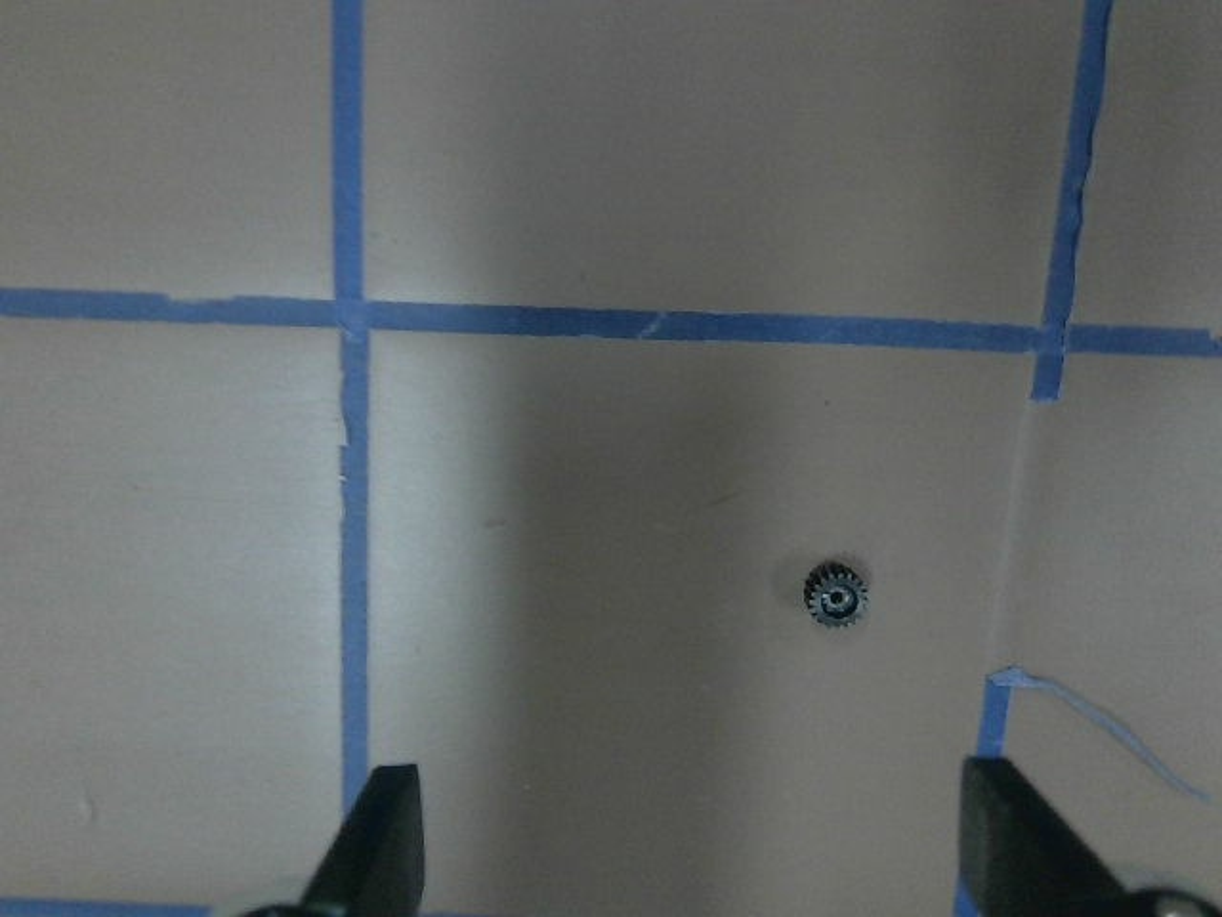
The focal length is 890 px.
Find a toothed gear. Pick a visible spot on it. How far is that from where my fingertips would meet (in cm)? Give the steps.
Where the fingertips would meet: pixel (684, 779), depth ≈ 16.0 cm
Toothed gear: pixel (837, 597), depth ≈ 32.0 cm
Forward = object depth - fingertip depth = 32.0 - 16.0 = 16.0 cm
Right of the fingertips ≈ 6.7 cm
Down from the fingertips ≈ -0.9 cm
Straight-line distance = √(forward² + right² + down²) = √(16.0² + 6.7² + (-0.9)²) = 17.4 cm
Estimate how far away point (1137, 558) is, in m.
0.32
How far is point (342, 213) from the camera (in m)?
0.29
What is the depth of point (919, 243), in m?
0.30
